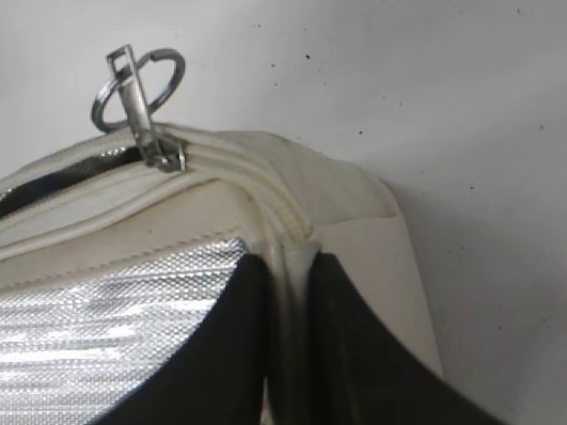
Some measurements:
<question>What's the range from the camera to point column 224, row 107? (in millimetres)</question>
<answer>roughly 261 mm</answer>
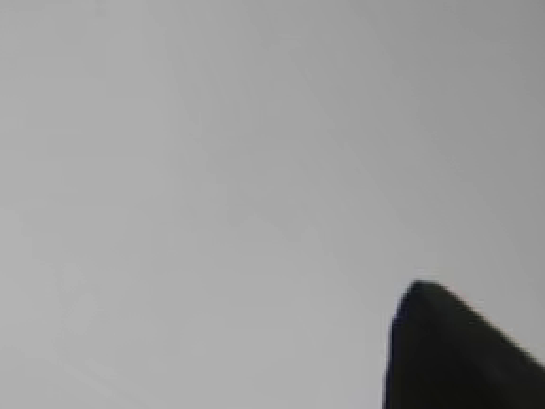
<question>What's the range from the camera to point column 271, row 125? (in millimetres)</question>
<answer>roughly 296 mm</answer>
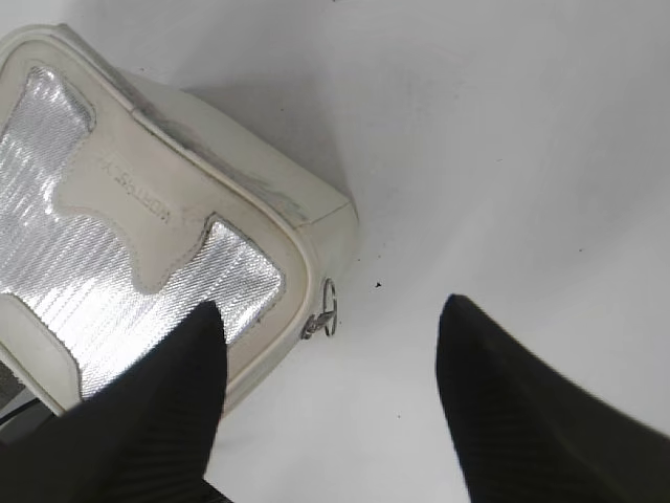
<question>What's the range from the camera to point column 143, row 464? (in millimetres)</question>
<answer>roughly 73 mm</answer>
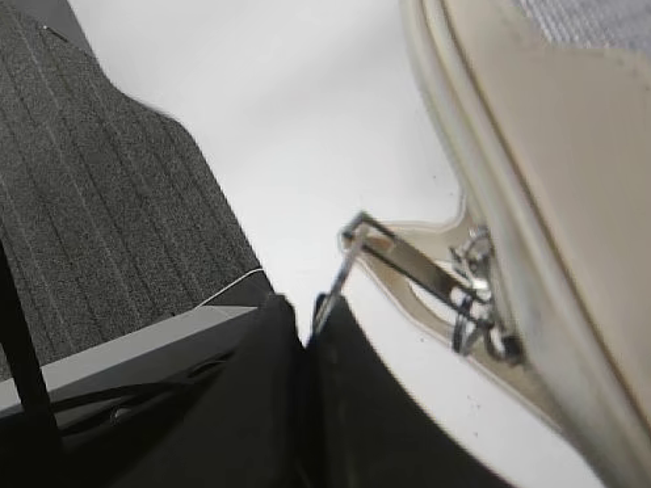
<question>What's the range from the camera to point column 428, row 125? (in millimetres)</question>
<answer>roughly 243 mm</answer>
